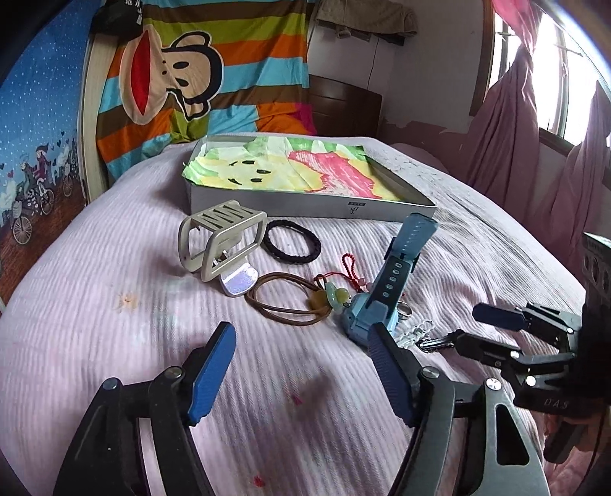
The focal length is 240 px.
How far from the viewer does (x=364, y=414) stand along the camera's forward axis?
10.2cm

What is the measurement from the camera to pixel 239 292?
6.06 inches

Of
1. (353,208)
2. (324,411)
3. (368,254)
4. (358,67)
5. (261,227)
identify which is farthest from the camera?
(358,67)

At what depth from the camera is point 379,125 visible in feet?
5.306

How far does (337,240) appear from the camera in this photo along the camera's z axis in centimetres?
23.7

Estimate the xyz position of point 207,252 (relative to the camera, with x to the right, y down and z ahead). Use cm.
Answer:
(-5.3, -0.8, 12.5)

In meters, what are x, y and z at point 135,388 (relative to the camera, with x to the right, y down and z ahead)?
(-0.062, 0.046, 0.063)

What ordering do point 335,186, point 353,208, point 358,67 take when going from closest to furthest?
point 353,208 < point 335,186 < point 358,67

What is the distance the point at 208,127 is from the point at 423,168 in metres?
1.068

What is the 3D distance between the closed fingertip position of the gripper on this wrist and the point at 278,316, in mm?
23

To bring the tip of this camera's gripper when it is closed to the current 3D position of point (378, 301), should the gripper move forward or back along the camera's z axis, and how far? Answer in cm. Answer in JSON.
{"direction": "forward", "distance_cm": 2.2}

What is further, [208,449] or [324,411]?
[324,411]

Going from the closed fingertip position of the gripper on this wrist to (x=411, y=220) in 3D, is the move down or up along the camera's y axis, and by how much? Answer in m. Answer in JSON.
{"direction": "up", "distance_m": 0.062}

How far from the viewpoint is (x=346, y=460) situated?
83 millimetres

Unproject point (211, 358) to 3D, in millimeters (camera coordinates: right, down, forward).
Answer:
(-36, 37, 83)

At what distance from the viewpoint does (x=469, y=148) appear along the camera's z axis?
2.872 feet

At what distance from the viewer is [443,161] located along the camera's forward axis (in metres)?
1.089

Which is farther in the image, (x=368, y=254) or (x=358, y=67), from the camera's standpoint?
(x=358, y=67)

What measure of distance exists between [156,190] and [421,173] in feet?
1.770

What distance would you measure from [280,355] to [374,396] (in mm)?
58

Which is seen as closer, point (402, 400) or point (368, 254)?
point (402, 400)

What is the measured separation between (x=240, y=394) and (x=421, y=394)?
0.083 meters

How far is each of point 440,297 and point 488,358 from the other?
10.1 centimetres

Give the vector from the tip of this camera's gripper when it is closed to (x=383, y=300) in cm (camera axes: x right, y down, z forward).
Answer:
(5.6, -1.2, 2.1)

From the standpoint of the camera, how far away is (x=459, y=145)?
3.117 ft

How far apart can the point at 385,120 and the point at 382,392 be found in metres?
1.997

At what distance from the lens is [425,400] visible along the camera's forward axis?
0.062m
